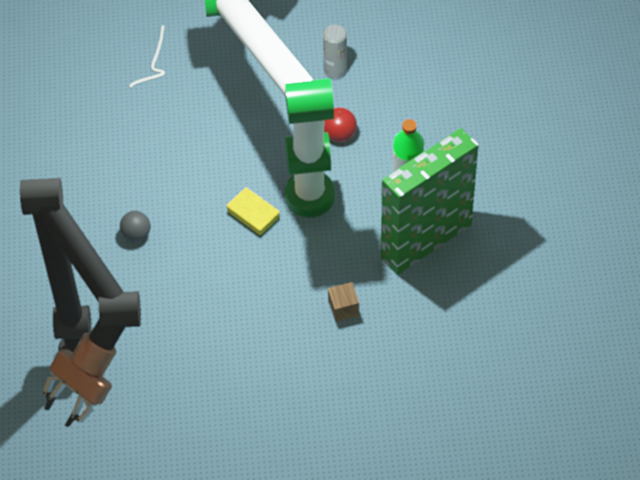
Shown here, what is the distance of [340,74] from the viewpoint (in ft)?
14.030

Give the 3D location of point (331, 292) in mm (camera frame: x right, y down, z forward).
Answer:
(24, 108, 3916)

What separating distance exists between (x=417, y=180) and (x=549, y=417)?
54.3 centimetres

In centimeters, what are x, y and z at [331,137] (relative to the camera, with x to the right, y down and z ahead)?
(2.5, -22.4, 415.6)

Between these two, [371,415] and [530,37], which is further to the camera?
[530,37]

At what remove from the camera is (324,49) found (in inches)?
166.19

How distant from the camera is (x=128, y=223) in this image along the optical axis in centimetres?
400.8

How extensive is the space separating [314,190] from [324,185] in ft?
0.178

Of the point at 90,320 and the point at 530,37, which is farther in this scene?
the point at 530,37

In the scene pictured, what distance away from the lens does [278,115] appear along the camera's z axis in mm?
4236

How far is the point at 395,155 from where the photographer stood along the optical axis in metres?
4.022

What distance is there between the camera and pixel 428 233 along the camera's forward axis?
3.955 metres

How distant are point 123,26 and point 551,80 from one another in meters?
0.989

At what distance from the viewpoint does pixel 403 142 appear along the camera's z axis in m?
3.983

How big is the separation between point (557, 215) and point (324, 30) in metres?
0.657

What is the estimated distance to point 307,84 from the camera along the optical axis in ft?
12.064

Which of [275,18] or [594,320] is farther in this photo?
[275,18]

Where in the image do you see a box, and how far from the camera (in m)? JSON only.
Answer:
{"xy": [428, 201], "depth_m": 3.853}
